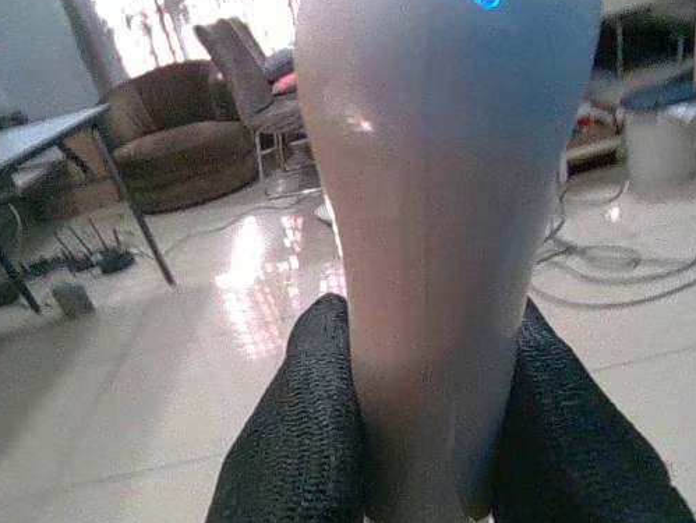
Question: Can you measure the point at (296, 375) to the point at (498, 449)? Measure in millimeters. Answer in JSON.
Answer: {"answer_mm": 28}

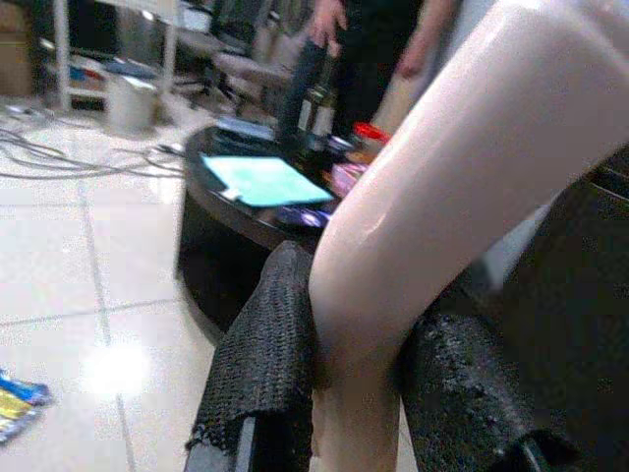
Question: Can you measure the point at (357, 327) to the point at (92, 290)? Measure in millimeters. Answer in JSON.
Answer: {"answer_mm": 1146}

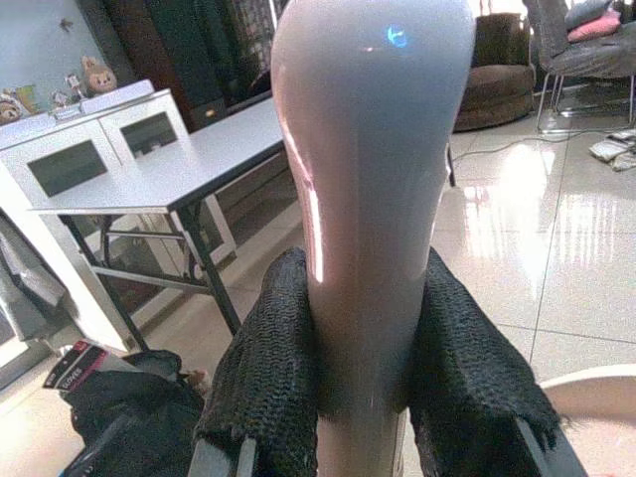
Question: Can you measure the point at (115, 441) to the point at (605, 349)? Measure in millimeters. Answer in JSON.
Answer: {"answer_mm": 1145}

